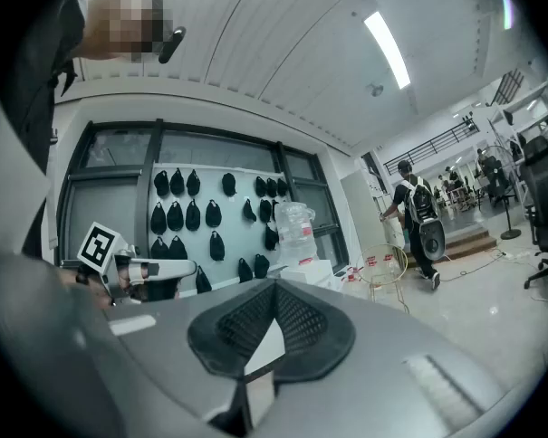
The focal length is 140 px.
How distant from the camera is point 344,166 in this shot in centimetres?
253.3

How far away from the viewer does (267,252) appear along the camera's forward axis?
1.529 m

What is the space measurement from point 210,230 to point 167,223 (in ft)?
1.343

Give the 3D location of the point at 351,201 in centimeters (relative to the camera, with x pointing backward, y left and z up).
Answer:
(-205.2, -127.2, 28.4)

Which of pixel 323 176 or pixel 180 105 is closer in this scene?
pixel 180 105

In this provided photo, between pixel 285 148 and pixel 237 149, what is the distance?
34.13 inches

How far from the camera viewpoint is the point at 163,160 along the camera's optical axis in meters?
1.184

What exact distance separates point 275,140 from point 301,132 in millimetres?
444

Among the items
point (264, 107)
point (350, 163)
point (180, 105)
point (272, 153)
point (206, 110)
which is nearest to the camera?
point (180, 105)

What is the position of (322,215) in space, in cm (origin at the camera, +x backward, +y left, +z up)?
(-218.5, -80.5, 5.0)

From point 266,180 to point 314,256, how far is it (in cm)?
118.5

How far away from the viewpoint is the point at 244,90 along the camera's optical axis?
1.319 metres

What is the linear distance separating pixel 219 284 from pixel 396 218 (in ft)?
10.831

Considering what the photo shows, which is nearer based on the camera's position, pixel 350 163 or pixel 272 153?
pixel 272 153

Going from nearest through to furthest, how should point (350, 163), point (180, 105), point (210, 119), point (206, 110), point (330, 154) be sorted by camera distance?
point (180, 105), point (206, 110), point (210, 119), point (330, 154), point (350, 163)

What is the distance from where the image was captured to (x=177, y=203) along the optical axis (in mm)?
1139

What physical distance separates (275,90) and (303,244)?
190.4 centimetres

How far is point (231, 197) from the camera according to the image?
1.468 meters

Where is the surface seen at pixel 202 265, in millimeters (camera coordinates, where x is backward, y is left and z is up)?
(-1158, 658, -432)

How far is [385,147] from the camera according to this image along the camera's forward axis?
5.196m

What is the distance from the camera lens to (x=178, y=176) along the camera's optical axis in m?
1.171

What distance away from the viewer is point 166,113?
106.7 cm

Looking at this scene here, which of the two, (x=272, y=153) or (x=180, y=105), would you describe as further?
(x=272, y=153)
